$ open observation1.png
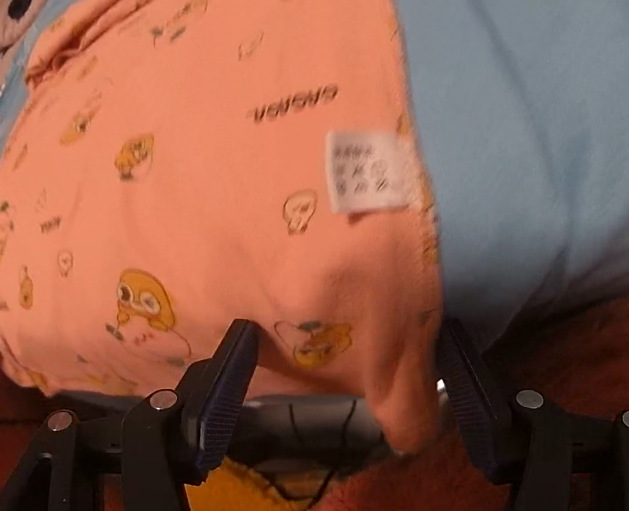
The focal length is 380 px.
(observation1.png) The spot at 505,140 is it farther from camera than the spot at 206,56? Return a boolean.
False
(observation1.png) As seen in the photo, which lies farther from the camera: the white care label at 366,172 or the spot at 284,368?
The spot at 284,368
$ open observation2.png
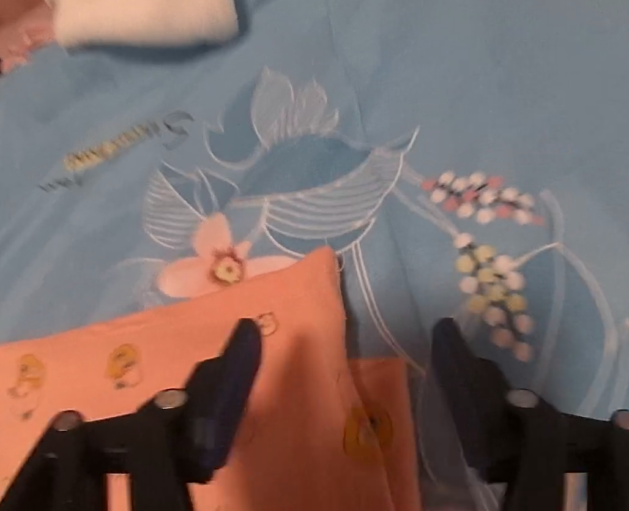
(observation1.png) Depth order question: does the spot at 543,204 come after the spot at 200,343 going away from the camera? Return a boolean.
False
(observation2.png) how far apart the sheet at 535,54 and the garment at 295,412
10.3 inches
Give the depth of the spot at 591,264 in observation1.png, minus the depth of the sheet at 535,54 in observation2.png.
-4.5 inches
